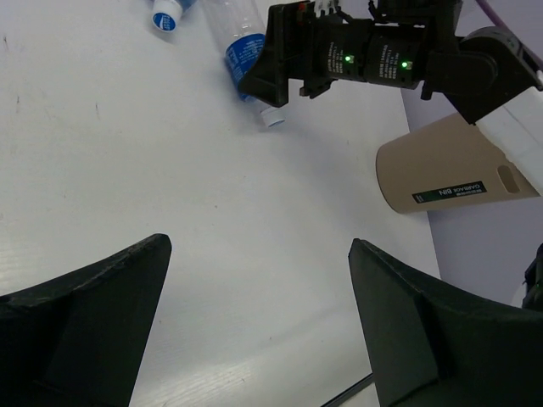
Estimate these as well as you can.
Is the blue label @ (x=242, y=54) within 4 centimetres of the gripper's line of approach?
nope
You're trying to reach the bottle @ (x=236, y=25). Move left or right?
left
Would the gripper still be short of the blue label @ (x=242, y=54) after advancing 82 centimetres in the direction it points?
nope
